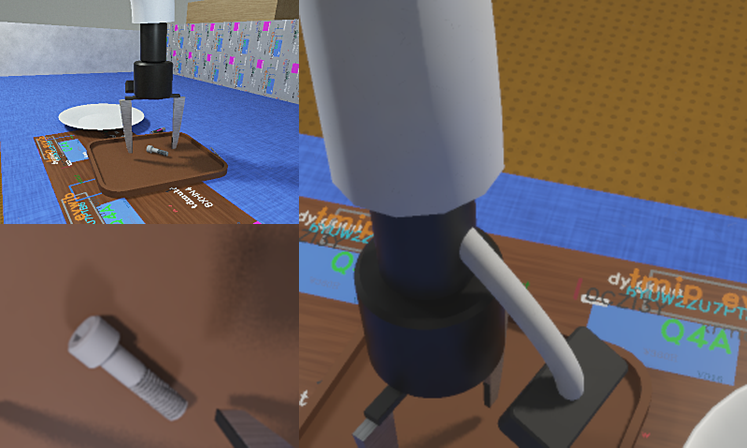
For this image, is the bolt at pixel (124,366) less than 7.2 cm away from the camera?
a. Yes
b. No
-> b
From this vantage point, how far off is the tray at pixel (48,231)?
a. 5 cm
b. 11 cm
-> b
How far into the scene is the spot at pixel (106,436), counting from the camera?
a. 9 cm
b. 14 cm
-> b
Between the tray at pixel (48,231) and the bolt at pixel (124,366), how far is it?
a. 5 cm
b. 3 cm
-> a
